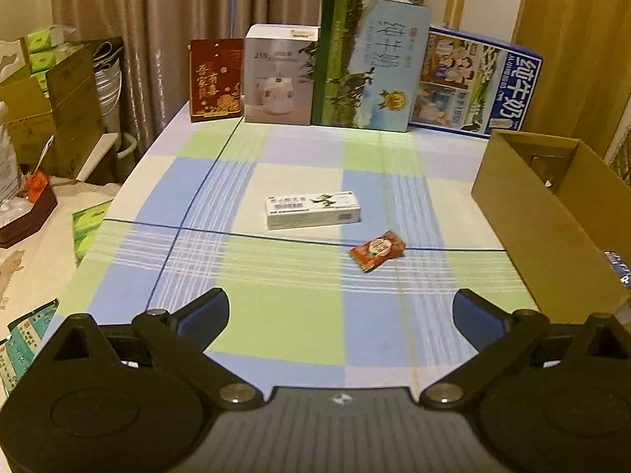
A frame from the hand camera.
<question>Which of the two, the small white carton at (328, 208) or the cardboard box at (557, 208), is further from the camera?
[1] the small white carton
[2] the cardboard box</question>
<answer>[1]</answer>
<question>Report the longest visible dimension of the small white carton at (328, 208).
[1] 0.08 m
[2] 0.13 m</question>
<answer>[2]</answer>
<question>Let's figure out how wide the small white carton at (328, 208) is.
[1] 0.03 m
[2] 0.04 m</question>
<answer>[2]</answer>
<question>camera to the red snack packet at (370, 255) distance pls
[1] 0.67 m
[2] 0.44 m
[3] 1.01 m
[4] 0.29 m</question>
<answer>[2]</answer>
